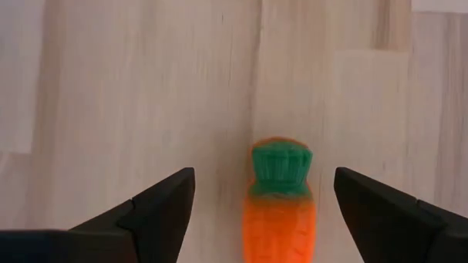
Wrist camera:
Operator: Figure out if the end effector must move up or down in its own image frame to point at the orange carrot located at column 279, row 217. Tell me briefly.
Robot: Down, as the camera sees it.
